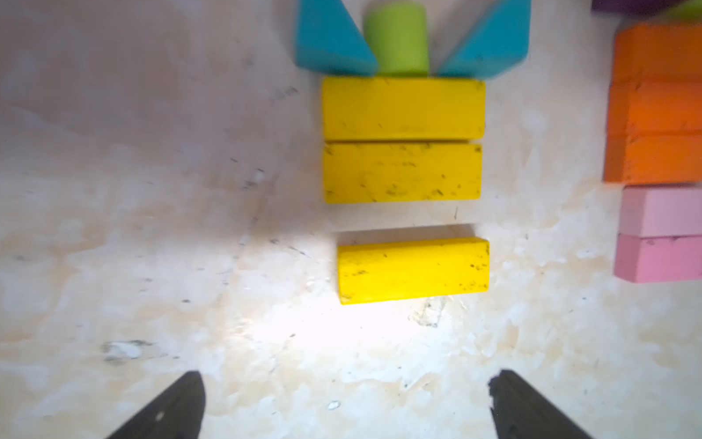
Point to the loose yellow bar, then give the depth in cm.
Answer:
[413, 270], 17.1 cm

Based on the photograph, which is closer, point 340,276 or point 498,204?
point 340,276

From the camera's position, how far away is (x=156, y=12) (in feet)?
0.491

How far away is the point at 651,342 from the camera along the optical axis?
0.732 ft

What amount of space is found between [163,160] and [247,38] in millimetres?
75

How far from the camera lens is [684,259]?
0.659 feet

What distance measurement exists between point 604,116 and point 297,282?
0.716 ft

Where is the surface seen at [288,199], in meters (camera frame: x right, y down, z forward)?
(-0.036, -0.011, 0.170)

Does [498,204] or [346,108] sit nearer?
[346,108]

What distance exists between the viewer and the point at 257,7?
15.6 cm

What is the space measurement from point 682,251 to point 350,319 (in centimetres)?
22.4

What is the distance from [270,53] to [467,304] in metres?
0.185

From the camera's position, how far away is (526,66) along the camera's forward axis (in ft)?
0.598

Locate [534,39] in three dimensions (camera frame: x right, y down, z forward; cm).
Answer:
(11.0, -10.1, 18.1)

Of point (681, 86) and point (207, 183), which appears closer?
point (207, 183)

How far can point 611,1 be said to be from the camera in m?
0.174

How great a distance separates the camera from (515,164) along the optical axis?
0.189 meters

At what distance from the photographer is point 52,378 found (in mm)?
163
